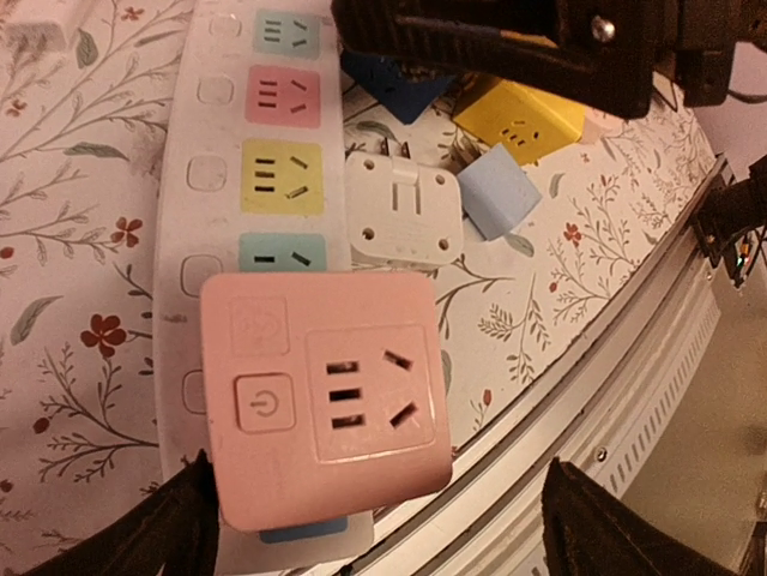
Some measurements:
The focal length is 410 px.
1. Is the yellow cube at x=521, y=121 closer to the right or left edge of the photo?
Right
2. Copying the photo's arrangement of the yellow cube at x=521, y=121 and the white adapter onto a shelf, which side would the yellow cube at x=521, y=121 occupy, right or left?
Right
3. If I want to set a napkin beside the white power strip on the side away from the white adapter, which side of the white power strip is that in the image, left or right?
Left
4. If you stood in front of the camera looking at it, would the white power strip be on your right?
Yes
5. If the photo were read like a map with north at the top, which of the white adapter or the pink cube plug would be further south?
The pink cube plug
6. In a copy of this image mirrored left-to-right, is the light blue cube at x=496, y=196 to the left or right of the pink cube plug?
Left
